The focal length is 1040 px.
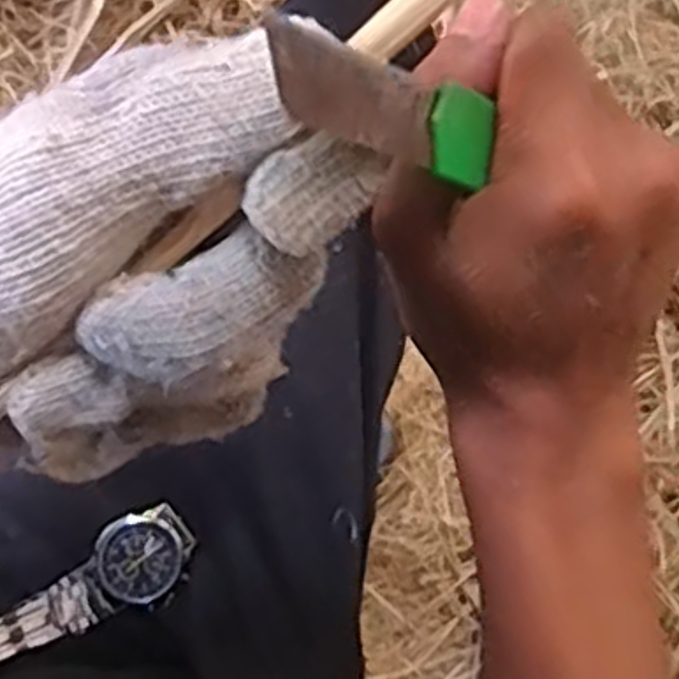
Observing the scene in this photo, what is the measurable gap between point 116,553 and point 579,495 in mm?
258

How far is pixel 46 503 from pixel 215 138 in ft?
1.075

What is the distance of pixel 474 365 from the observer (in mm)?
263

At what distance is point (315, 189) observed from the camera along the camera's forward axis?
0.206 metres

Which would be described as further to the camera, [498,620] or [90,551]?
[90,551]

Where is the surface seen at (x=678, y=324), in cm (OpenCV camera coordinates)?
(27.2, -1.2, 83.2)

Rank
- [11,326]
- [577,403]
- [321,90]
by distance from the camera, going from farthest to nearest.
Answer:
[577,403], [11,326], [321,90]

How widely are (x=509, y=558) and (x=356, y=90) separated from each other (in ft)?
0.435

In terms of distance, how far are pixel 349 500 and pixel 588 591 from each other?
0.201m

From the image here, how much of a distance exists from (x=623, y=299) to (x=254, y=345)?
0.092 m

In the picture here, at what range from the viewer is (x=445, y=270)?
0.800 feet

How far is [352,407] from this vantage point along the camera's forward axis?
1.557 ft

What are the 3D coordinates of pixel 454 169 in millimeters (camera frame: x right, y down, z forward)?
(26, -38, 229)

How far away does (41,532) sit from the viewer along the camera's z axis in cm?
47.8

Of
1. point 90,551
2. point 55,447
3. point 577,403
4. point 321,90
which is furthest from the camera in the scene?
point 90,551

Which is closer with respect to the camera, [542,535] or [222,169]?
[222,169]

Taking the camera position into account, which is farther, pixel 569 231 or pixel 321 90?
pixel 569 231

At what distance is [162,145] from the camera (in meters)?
0.202

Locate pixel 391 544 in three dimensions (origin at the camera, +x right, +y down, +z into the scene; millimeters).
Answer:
(40, 156, 801)

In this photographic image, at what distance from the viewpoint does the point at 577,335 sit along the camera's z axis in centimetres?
25.2

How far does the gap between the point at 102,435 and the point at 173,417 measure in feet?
0.060

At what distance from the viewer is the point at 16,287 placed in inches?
8.22

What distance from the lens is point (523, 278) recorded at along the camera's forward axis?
238 mm
